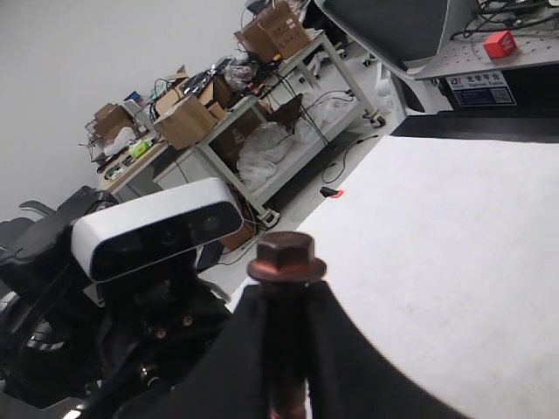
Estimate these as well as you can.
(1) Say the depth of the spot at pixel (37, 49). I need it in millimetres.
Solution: 3142
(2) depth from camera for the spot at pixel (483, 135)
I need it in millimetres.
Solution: 647
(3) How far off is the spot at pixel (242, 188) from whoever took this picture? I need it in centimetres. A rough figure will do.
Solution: 250
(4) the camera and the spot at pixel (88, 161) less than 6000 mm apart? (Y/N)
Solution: Y
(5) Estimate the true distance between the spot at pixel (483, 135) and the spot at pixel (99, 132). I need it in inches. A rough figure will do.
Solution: 127
